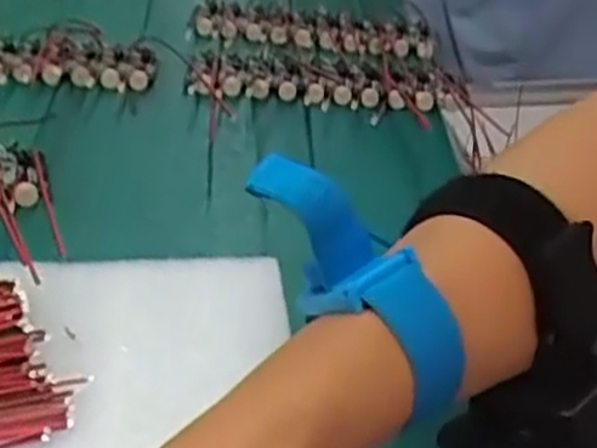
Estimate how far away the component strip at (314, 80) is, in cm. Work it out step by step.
Opposite edges: (187, 72), (454, 98)
Actual span ≈ 15.7 cm
Span in the image = √((454 - 187)² + (98 - 72)²) = 268 px
Focal length ≈ 870 px
Depth = focal length · actual span / span in the image = 870 · 15.7 / 268 = 51.0 cm
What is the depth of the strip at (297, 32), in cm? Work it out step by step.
Opposite edges: (191, 18), (433, 41)
Actual span ≈ 15.9 cm
Span in the image = √((433 - 191)² + (41 - 18)²) = 243 px
Depth = focal length · actual span / span in the image = 870 · 15.9 / 243 = 56.9 cm
